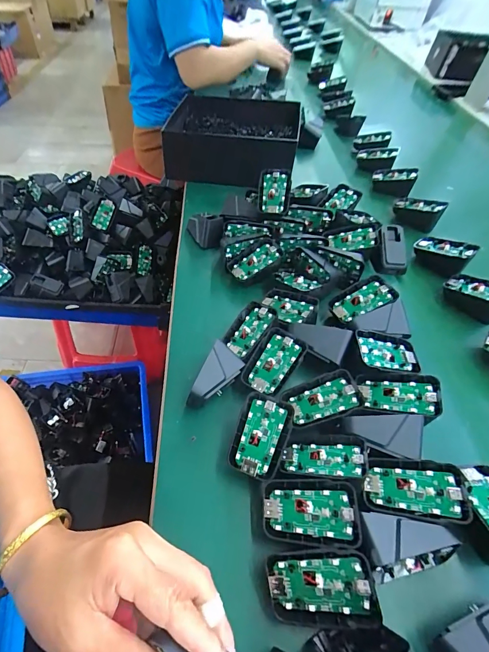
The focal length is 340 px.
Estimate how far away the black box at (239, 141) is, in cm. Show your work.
Edge pixels: (161, 136), (297, 146)
True span ≈ 26.3 cm
Span in pixels = √((297 − 161)² + (146 − 136)²) = 136 px
Depth = focal length × true span / span in pixels = 340 × 26.3 / 136 = 65.8 cm
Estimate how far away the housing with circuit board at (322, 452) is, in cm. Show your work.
Edge pixels: (281, 455), (367, 459)
True span ≈ 7.6 cm
Span in pixels = √((367 − 281)² + (459 − 455)²) = 86 px
Depth = focal length × true span / span in pixels = 340 × 7.6 / 86 = 30.0 cm
